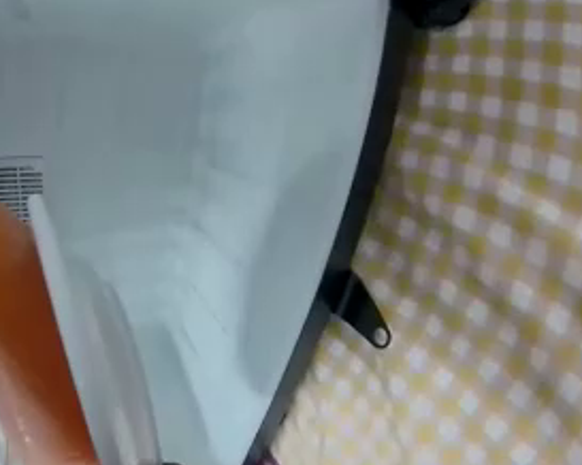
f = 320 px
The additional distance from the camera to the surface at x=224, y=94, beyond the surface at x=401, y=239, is 6 cm.
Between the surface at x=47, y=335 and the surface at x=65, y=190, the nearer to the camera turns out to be the surface at x=47, y=335.
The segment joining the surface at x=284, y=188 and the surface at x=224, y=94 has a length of 11 cm.
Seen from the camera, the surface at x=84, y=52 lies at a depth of 22 cm.
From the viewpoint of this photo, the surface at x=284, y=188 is 21 cm away.
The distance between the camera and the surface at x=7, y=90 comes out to 20 cm.
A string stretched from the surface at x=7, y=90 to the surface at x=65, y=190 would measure 10 cm.
